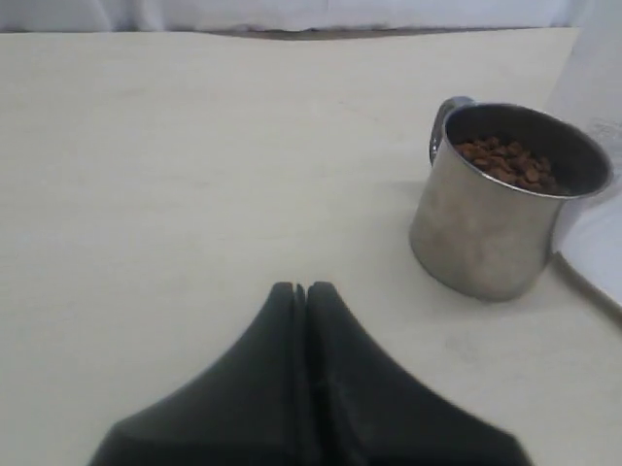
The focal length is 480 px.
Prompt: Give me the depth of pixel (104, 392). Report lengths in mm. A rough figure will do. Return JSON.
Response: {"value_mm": 203}

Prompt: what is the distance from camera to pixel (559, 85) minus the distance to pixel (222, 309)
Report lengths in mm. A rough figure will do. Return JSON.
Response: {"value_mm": 87}

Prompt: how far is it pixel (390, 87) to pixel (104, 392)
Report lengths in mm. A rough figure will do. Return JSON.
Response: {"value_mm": 347}

